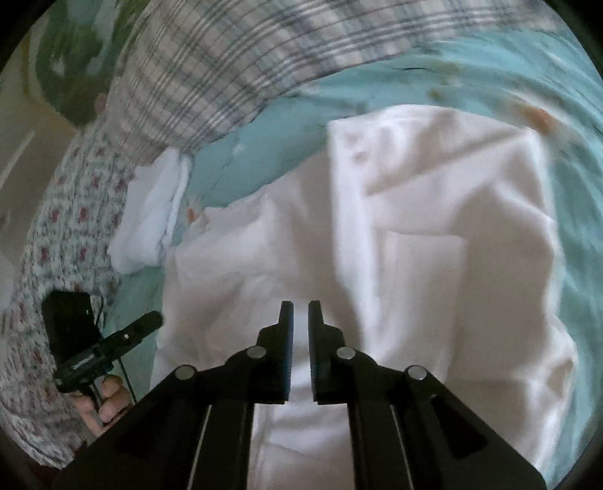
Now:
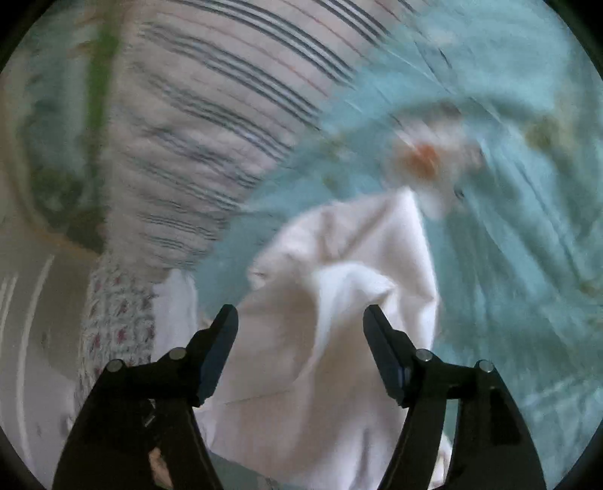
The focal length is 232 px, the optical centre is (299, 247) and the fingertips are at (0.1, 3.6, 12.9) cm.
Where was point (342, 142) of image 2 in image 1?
[457, 71]
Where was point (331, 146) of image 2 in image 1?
[443, 69]
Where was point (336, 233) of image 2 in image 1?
[455, 133]
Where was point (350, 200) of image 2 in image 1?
[470, 114]
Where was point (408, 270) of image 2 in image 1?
[532, 186]
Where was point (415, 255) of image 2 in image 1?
[537, 177]
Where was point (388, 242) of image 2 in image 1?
[514, 157]
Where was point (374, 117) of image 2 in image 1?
[495, 70]
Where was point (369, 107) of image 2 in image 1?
[491, 62]
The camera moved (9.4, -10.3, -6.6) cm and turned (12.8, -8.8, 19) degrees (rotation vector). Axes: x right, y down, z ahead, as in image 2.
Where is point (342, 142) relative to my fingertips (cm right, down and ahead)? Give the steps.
In image 1: (457, 71)
Lens distortion: too large to triangulate
Estimated depth ≈ 25.5 cm
Right of the camera ≈ 5.2 cm
Down from the camera ≈ -12.6 cm
Offset = (right, down, depth) - fingertips = (5.2, -12.6, 25.5) - (0.1, 3.6, 12.9) = (5.1, -16.2, 12.6) cm
Would closing now pinch that exact spot? no
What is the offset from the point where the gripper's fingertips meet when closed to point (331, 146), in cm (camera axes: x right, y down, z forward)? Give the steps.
In image 1: (443, 69)
Lens distortion: too large to triangulate
Estimated depth ≈ 27.0 cm
Right of the camera ≈ 4.0 cm
Down from the camera ≈ -12.8 cm
Offset = (right, down, depth) - fingertips = (4.0, -12.8, 27.0) - (0.1, 3.6, 12.9) = (3.9, -16.4, 14.1) cm
Would closing now pinch that exact spot? no
